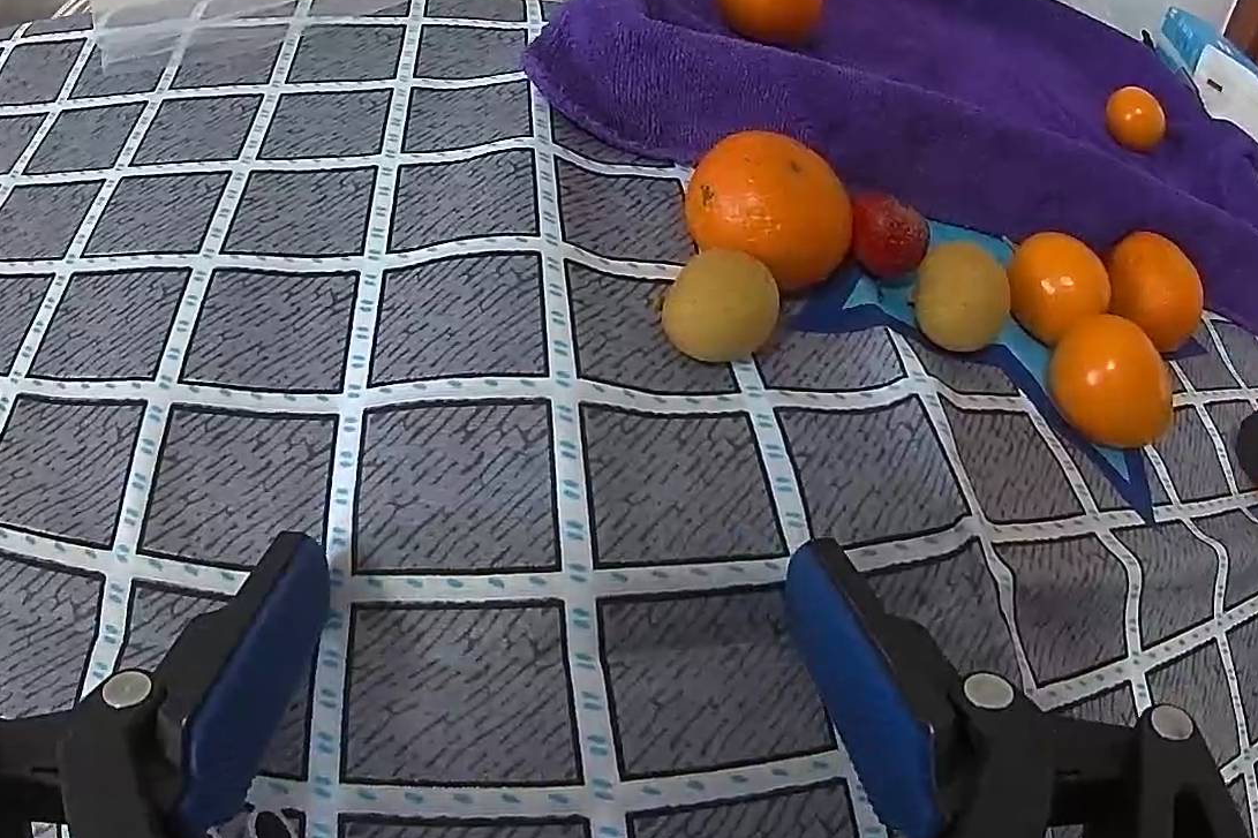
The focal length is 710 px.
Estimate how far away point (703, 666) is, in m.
0.107
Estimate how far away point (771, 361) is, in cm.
15.3
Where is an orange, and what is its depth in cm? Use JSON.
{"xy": [765, 195], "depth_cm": 14.9}
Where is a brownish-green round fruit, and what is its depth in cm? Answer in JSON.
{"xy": [720, 310], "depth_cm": 14.2}
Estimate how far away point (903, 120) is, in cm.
17.3
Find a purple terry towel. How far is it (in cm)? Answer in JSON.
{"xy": [925, 55], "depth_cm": 26.4}
